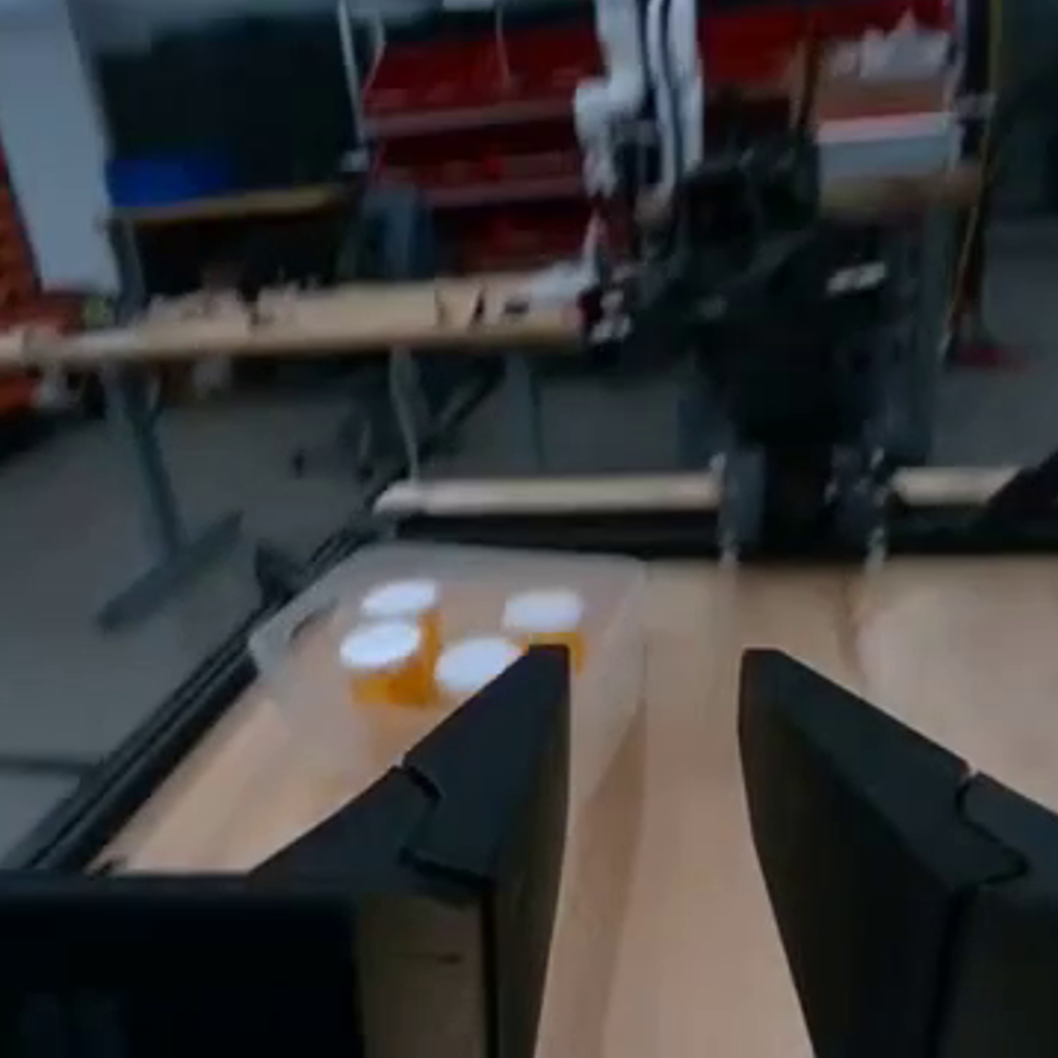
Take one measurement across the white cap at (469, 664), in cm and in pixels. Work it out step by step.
Real span ≈ 4.1 cm
Endpoints: (442, 688), (500, 638)
Apparent span = √((500 - 442)² + (688 - 638)²) = 77 px
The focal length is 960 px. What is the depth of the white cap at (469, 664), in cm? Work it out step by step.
Distance = focal length · real span / apparent span = 960 · 4.1 / 77 = 51.1 cm
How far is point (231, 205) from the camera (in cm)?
382.8
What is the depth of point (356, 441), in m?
3.979
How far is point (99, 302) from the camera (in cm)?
308.8
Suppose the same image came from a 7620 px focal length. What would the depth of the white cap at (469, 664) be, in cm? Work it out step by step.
Distance = focal length · real span / apparent span = 7620 · 4.1 / 77 = 405.7 cm
